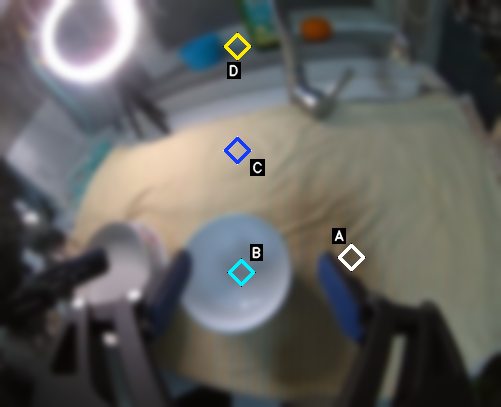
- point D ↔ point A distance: 56.8 cm.
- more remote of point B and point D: Point D.
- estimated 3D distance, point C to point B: 19.0 cm.
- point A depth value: 19.9 cm.
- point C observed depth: 32.2 cm.
